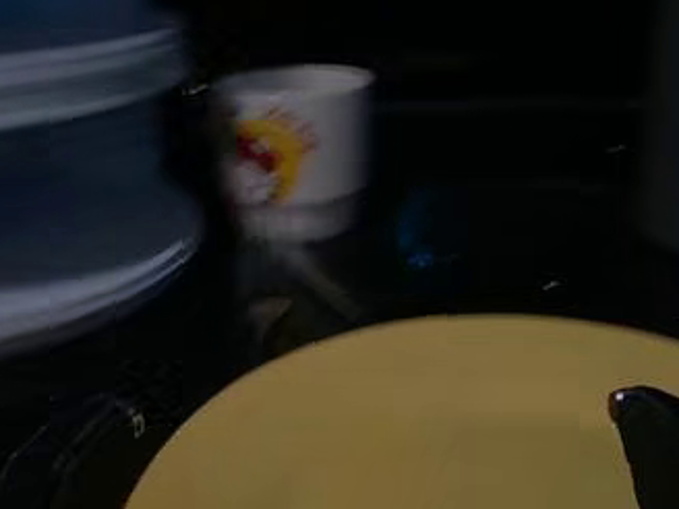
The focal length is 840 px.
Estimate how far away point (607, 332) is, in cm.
29.8
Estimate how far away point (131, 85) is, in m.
0.34
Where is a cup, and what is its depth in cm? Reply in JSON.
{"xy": [299, 116], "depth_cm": 40.5}
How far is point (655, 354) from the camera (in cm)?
28.7
